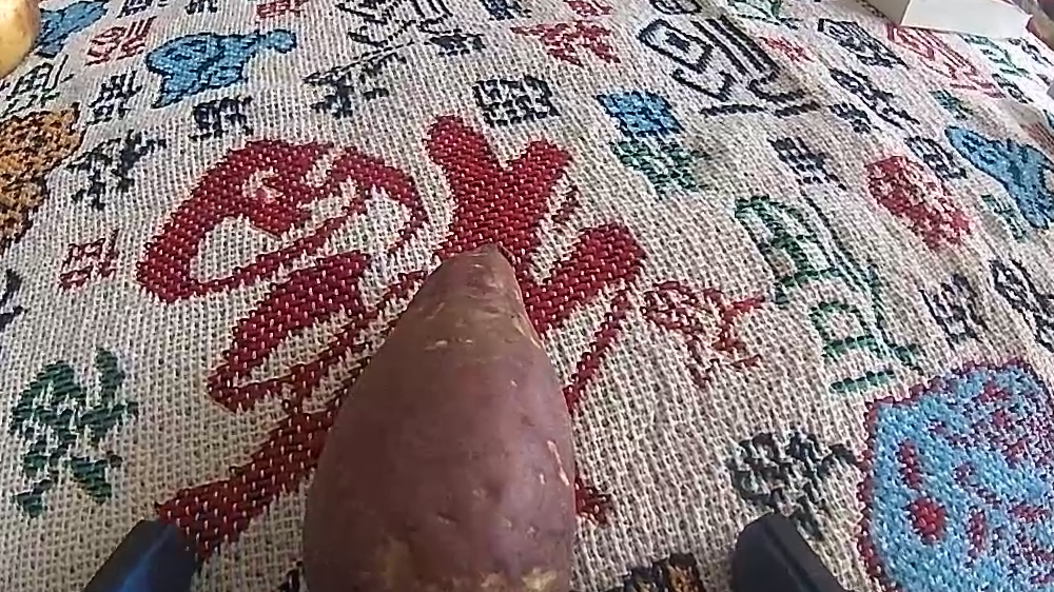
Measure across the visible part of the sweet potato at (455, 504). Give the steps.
True size ≈ 3.7 cm
Endpoints: (307, 504), (573, 504)
Size in pixels = 573 − 307 = 266 px
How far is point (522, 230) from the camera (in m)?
0.15
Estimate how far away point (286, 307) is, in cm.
14.3
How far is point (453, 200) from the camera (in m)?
0.16
